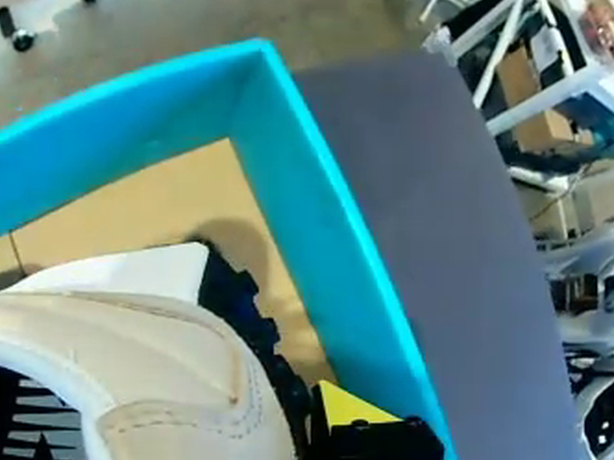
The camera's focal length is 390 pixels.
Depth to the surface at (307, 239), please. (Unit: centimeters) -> Maybe 26.9 cm.
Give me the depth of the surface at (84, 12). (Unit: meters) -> The camera is 1.049 m from the surface at (84, 12).
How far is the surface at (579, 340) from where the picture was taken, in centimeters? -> Approximately 96.7 cm.
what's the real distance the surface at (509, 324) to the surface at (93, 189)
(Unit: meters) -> Estimated: 0.461 m.
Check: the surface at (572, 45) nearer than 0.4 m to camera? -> Nope.
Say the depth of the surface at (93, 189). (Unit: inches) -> 11.2 in or so.
